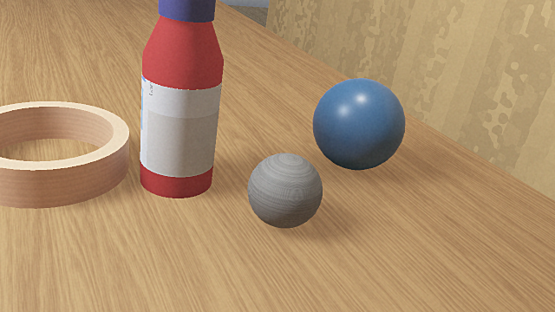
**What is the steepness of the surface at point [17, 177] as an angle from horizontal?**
90°

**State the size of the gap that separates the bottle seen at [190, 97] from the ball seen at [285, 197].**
3.0 centimeters

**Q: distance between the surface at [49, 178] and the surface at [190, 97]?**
8.5 centimeters

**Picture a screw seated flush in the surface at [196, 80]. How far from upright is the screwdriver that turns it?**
90°

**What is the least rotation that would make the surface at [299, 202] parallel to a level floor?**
75°

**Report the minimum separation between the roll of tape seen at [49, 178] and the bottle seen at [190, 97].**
0.8 centimeters

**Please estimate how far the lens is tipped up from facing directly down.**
63°

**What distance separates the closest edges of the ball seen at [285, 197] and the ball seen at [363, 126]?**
4.7 centimeters

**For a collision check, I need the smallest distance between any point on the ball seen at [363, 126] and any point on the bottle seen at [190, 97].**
7.6 centimeters

